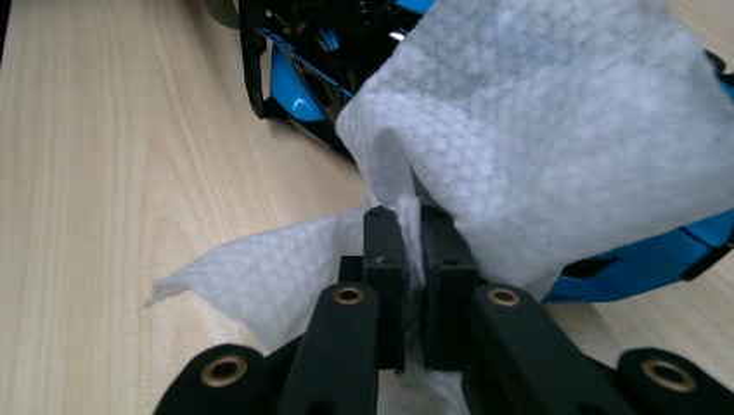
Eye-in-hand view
The distance between the lens and the surface at (189, 184) is 5.7 inches.
The distance between the lens and the surface at (712, 338) is 4.0 inches.
The distance between the lens and the surface at (634, 170) is 2.5 inches.
The distance between the lens and the surface at (440, 383) is 3.1 inches.
The distance between the lens and the surface at (165, 213) is 5.4 inches.
The distance between the lens and the surface at (648, 175) is 2.4 inches.
